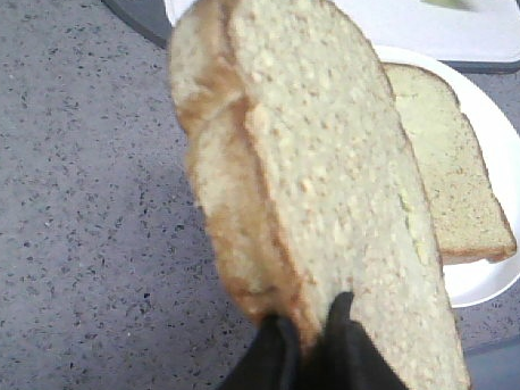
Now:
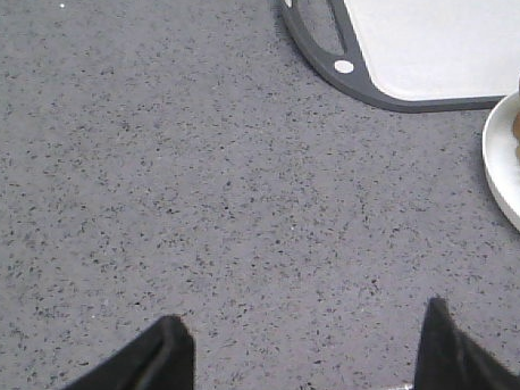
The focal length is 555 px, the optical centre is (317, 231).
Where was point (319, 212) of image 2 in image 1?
[85, 201]
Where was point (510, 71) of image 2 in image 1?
hidden
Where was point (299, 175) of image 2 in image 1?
[61, 147]
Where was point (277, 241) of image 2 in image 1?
[26, 243]
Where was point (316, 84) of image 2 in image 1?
[94, 9]
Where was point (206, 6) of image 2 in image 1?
out of view
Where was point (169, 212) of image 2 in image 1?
out of view
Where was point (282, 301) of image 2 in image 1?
[27, 327]
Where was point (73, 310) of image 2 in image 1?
out of view
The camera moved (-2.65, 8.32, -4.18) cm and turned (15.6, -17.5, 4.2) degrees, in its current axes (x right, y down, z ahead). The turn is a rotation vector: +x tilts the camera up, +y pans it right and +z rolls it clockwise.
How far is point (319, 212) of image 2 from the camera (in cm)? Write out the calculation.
Match in image 1: (85, 201)
Lens distortion: small
Corrected for the turn = (85, 201) rotated by (-15.6, 17.5, -4.2) degrees = (268, 362)
Shift in y = 362 - 212 = 150 px
Pixels from centre = 362 - 231 = 131 px
Depth = (focal length * move down - pixels from centre * move ahead) / shift = (555 * 8.32 - 131 * (-4.18)) / 150 = (4617.6 - (-547.58)) / 150 = 5165.18 / 150 = 34.4 cm
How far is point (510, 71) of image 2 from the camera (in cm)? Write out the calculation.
Match in image 1: hidden, so can't triangulate
Estimated depth: about 43.6 cm
